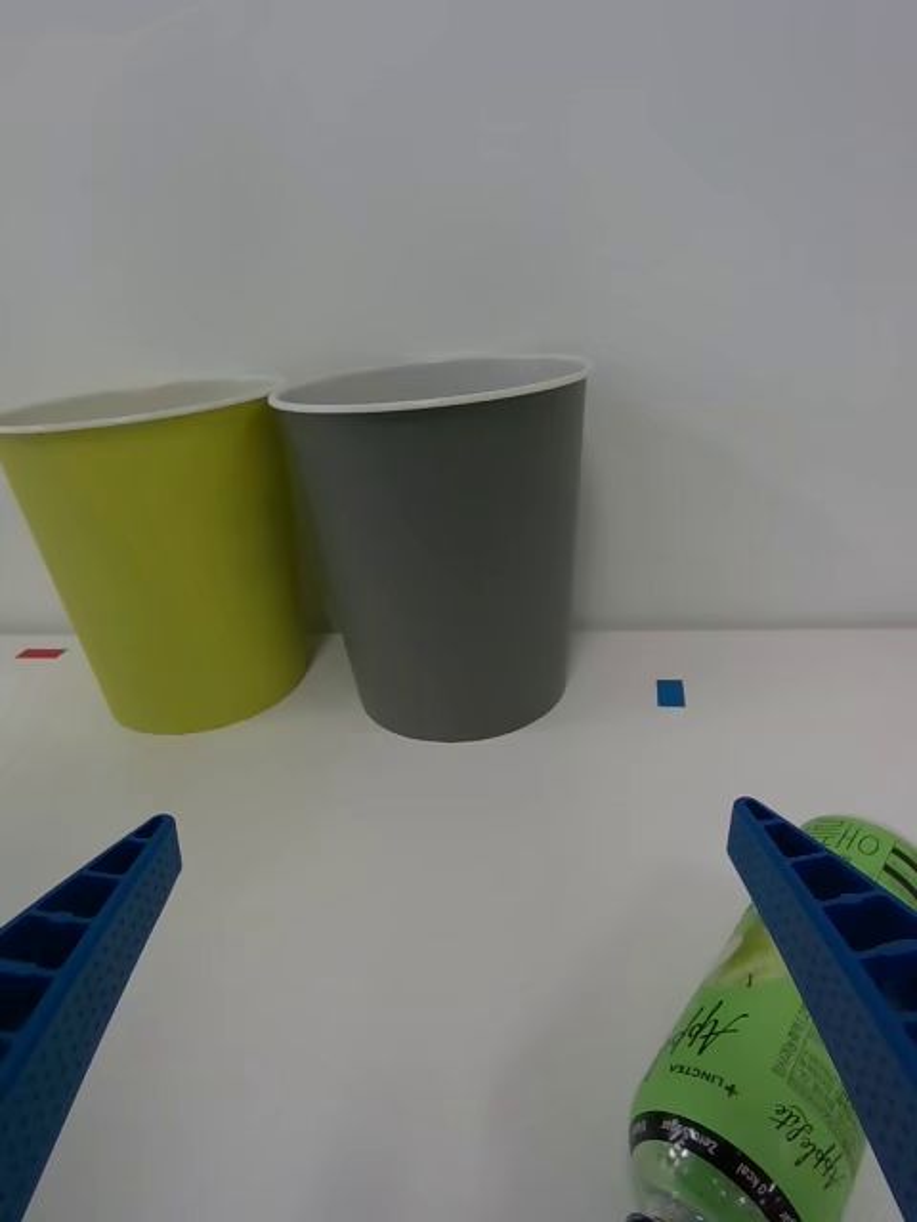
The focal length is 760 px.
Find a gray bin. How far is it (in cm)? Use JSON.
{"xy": [447, 531], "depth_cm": 43.7}
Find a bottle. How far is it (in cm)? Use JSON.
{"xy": [744, 1100], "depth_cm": 21.8}
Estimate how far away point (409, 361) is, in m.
0.59
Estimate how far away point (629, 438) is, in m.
0.58
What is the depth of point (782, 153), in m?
0.49
